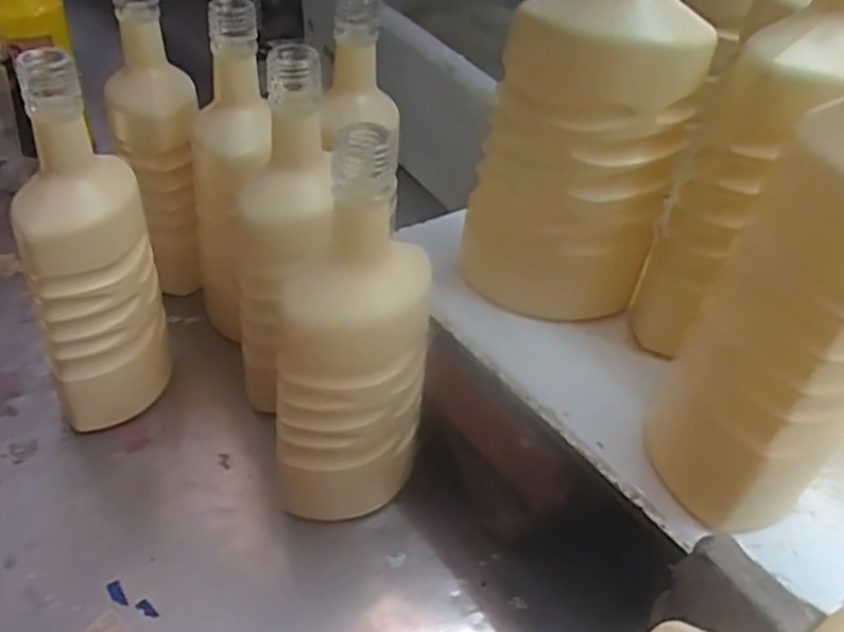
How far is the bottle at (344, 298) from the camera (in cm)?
43.1
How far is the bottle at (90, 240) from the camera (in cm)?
47.1
